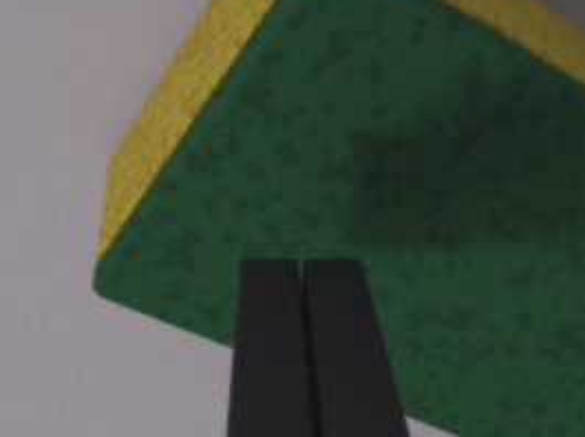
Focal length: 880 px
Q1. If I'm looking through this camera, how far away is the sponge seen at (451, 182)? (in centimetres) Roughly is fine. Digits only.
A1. 14

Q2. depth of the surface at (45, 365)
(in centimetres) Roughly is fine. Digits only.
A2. 21

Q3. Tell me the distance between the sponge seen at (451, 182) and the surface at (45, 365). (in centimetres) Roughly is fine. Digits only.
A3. 12

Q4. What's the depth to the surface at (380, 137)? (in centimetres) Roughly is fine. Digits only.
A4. 13

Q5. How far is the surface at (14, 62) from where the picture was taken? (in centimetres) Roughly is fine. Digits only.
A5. 16

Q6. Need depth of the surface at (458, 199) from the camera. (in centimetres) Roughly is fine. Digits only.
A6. 14

